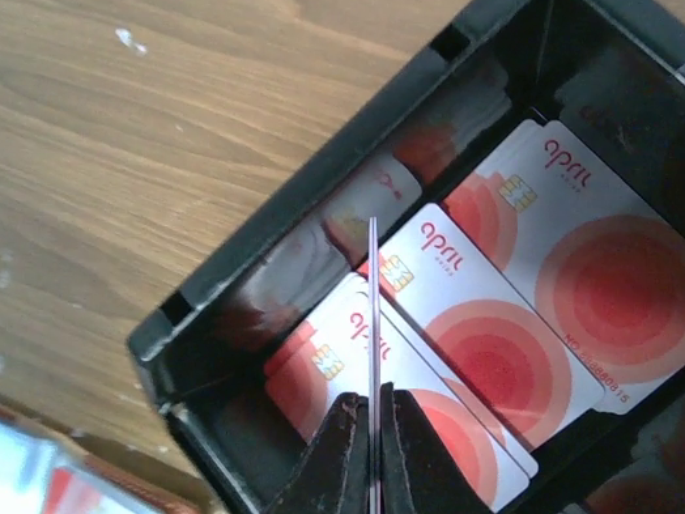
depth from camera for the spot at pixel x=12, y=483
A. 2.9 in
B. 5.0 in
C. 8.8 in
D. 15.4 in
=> C
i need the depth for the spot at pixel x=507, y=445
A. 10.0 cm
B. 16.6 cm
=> B
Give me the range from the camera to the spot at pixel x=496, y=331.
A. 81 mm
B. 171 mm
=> B
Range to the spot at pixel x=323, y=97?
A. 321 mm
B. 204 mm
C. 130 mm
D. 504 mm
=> B
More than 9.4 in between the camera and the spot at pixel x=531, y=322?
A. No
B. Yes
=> A
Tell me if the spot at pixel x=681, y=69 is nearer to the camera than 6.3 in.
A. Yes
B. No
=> A
